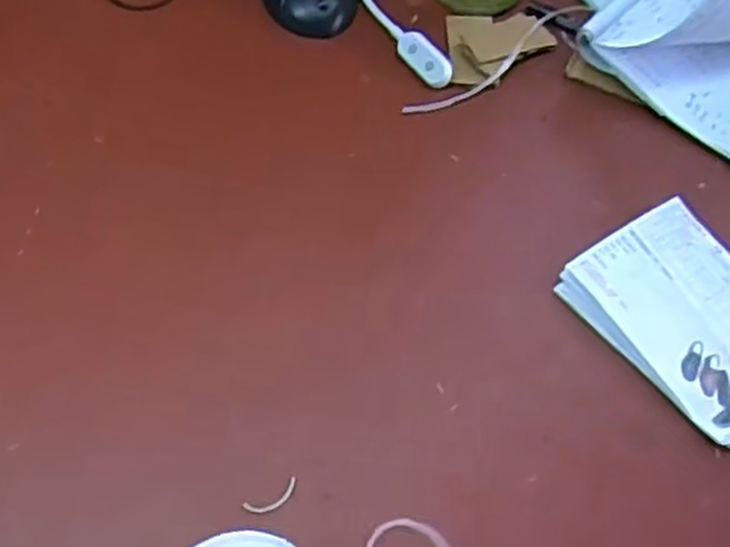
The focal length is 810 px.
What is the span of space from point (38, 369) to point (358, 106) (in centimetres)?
42.2

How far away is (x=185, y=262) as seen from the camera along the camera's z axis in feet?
2.61

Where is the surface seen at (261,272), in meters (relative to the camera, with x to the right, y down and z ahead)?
(-0.100, -0.001, 0.790)

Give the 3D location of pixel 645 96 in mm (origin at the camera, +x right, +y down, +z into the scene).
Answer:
(317, -200, 917)

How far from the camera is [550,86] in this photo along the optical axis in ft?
3.03

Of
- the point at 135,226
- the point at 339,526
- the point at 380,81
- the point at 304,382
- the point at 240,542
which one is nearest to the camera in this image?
the point at 240,542

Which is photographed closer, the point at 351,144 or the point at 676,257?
the point at 676,257

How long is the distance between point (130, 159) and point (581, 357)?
0.49m

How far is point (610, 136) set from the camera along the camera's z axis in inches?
35.43

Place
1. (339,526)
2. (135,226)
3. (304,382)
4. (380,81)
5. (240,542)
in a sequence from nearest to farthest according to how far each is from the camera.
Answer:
1. (240,542)
2. (339,526)
3. (304,382)
4. (135,226)
5. (380,81)

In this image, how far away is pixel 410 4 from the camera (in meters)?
0.98

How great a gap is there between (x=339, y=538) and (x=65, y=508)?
0.23m

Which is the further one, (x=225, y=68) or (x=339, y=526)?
(x=225, y=68)

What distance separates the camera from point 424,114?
884mm

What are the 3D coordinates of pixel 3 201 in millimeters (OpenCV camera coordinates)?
(-354, -70, 800)

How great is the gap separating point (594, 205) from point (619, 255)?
0.278 ft

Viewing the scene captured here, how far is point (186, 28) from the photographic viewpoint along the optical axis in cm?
94.4

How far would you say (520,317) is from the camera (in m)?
0.76

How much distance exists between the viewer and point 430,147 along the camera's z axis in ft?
2.85

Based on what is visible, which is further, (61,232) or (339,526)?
(61,232)

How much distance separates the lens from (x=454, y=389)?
72.3 centimetres

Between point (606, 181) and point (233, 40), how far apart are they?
1.482ft

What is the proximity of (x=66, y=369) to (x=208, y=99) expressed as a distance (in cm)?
33.9
